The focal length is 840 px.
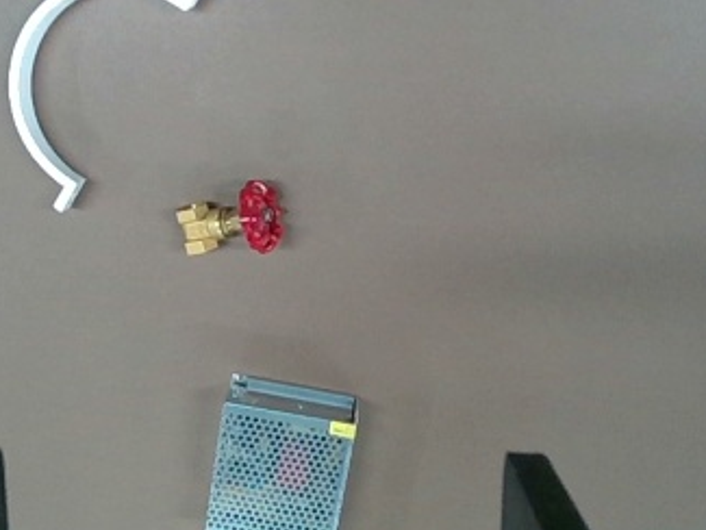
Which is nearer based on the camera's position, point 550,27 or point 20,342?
point 550,27

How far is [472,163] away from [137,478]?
0.362 meters

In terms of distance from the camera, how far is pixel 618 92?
599 millimetres

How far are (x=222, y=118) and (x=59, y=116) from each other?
12.2cm

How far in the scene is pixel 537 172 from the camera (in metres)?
0.614

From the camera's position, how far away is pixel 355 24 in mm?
586

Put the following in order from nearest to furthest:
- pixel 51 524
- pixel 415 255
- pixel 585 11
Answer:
pixel 585 11
pixel 415 255
pixel 51 524

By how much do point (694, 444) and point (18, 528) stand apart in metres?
0.539

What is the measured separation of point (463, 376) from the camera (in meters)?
0.656

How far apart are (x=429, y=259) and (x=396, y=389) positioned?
106 millimetres

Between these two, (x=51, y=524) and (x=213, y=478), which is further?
(x=51, y=524)

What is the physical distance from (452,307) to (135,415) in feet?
0.859

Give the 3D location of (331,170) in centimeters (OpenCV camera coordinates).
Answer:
(-1.6, -7.0, 61.4)

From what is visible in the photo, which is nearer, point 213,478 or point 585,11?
point 585,11

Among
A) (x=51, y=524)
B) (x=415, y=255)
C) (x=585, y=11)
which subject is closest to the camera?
(x=585, y=11)

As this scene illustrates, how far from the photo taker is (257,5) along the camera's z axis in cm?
58.2

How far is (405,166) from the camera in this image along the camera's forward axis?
61.3 cm

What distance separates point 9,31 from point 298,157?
230mm

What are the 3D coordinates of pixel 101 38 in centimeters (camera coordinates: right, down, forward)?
(-18.3, -16.4, 58.9)

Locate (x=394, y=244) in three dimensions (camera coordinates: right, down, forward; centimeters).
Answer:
(3.0, -1.6, 62.9)

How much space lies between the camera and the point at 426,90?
0.598 m

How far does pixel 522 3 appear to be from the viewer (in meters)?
0.582

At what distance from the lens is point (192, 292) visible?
2.101 feet
